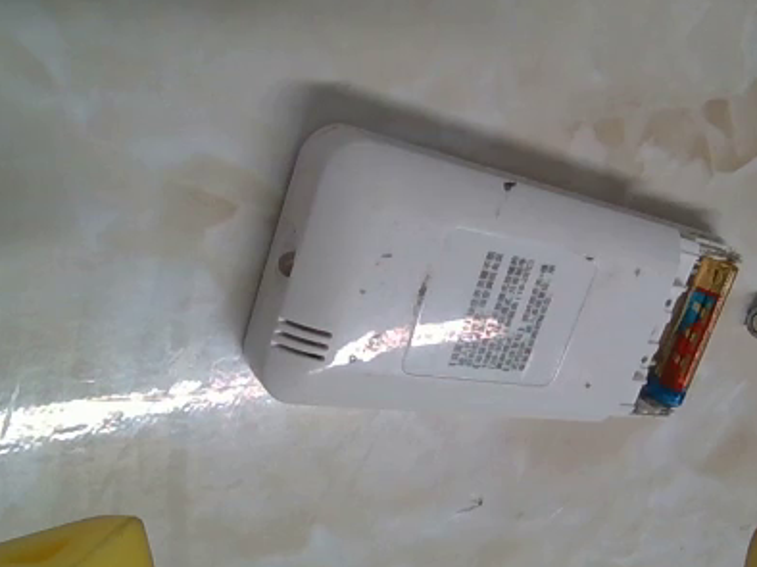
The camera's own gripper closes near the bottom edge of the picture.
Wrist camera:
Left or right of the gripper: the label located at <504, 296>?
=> Right
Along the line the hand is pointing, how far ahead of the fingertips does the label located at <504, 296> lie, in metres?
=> 0.071 m
